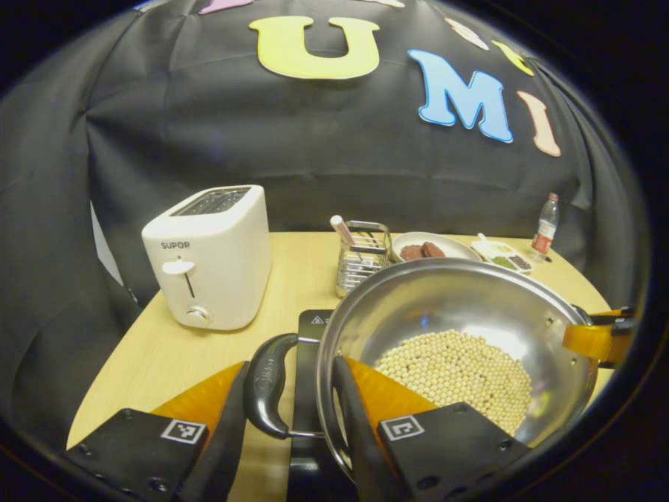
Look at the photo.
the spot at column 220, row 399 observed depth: 79 mm
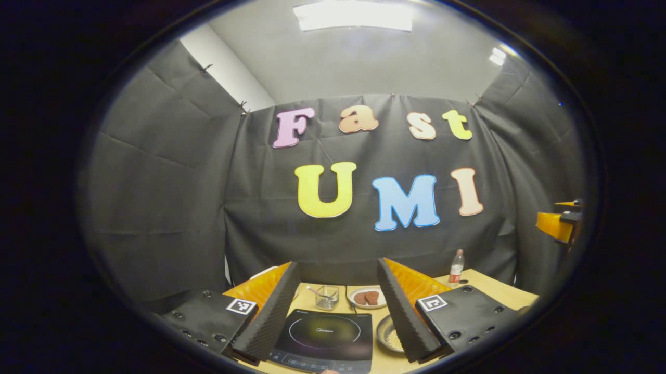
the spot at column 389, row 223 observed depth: 805 mm
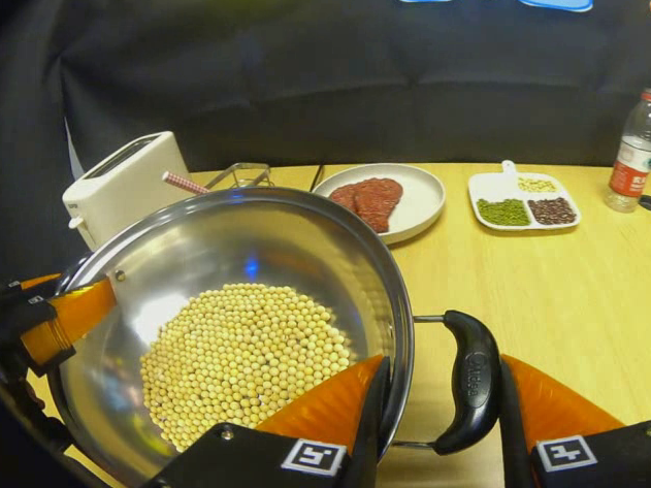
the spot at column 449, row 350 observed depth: 280 mm
